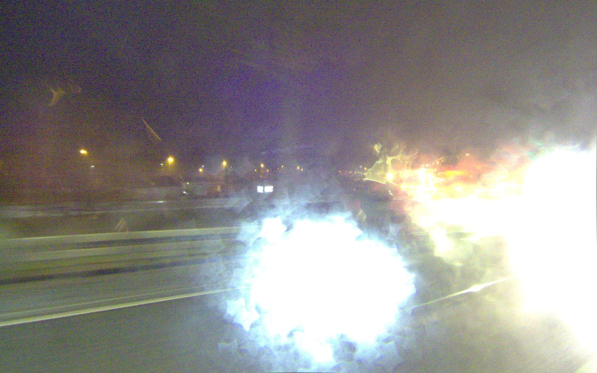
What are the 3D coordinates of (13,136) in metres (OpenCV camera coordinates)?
(-8.05, -1.41, 8.59)

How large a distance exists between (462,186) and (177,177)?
54.7ft

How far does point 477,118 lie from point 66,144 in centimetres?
1687

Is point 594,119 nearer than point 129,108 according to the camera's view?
No

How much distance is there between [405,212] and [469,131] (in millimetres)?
10330

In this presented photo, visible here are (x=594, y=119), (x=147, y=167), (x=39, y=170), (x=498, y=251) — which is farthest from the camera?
(x=594, y=119)

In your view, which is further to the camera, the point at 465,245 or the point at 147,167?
the point at 147,167

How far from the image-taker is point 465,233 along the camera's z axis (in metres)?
3.90

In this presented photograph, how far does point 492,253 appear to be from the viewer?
4.17m

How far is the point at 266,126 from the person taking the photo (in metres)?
17.5

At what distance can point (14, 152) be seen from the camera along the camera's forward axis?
9142mm

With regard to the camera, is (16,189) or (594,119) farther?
(594,119)

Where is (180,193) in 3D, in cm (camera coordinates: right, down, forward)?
(-380, 15, 965)

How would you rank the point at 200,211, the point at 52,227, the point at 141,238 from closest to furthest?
the point at 141,238
the point at 52,227
the point at 200,211

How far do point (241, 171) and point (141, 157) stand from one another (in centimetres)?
756

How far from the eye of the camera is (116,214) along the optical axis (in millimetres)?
9026

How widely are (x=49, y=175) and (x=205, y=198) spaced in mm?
5435

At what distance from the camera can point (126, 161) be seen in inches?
438

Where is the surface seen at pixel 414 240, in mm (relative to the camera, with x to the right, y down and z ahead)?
(1304, 570, 3528)

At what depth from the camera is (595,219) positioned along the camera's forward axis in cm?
1578

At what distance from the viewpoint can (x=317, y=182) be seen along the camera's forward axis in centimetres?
1827

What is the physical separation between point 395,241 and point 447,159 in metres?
21.4

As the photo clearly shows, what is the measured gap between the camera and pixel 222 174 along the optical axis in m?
17.8
